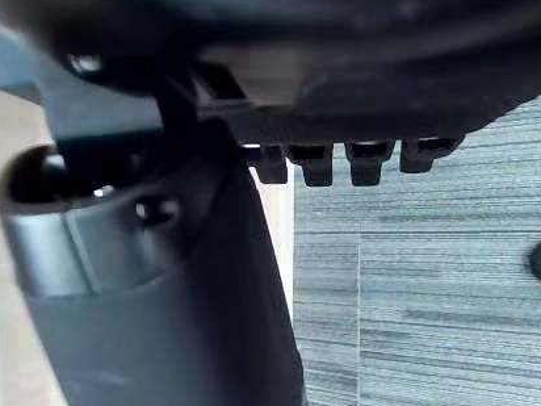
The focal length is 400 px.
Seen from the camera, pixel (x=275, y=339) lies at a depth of 73 mm.
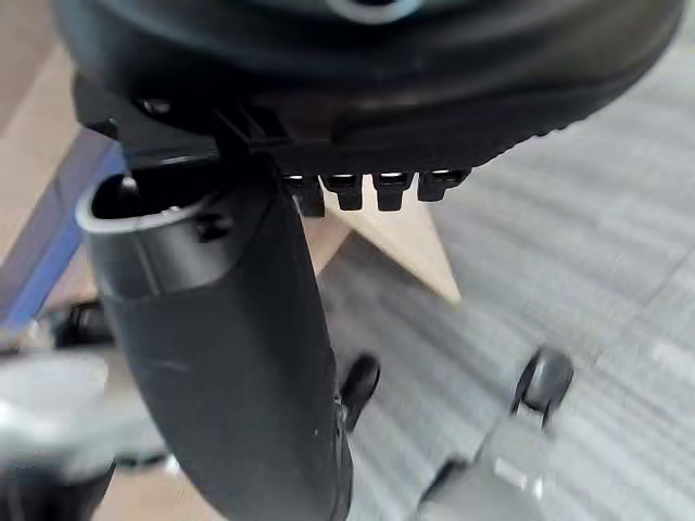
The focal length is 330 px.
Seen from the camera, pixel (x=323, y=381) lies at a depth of 70 mm.
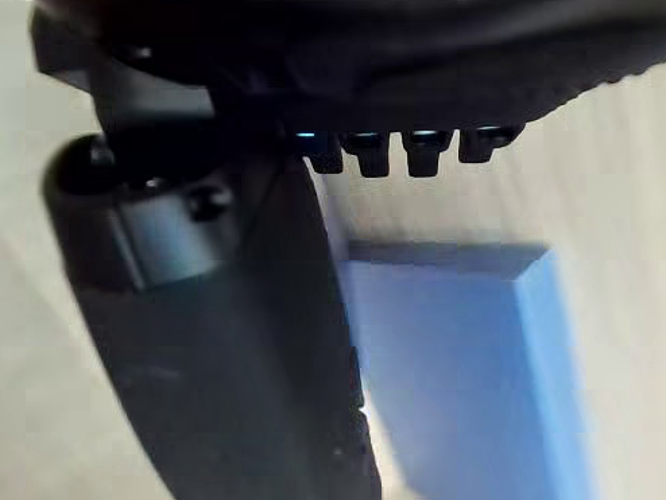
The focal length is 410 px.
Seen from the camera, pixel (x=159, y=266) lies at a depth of 54 mm.
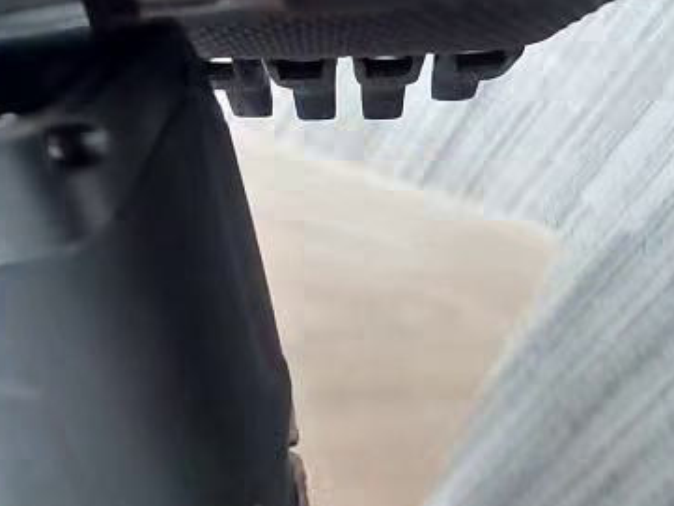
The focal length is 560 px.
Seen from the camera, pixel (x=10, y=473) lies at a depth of 62 mm.
